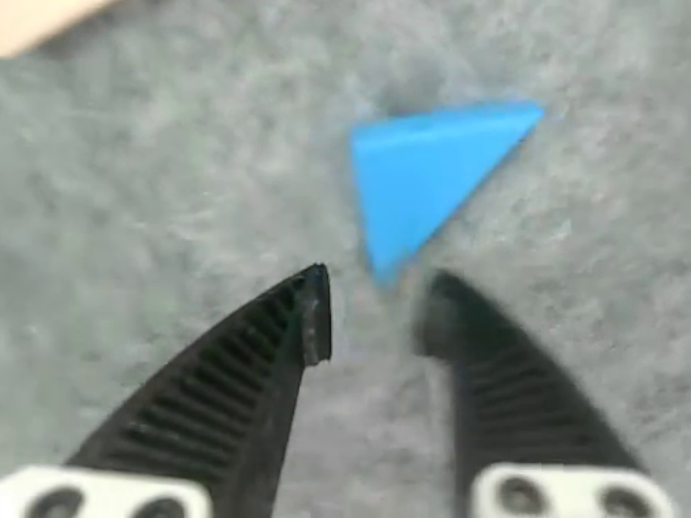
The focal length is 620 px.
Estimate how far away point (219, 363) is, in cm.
9.1
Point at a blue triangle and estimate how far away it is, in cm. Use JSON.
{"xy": [426, 175], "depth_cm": 11.7}
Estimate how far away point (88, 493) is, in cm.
6.7
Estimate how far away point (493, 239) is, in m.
0.132
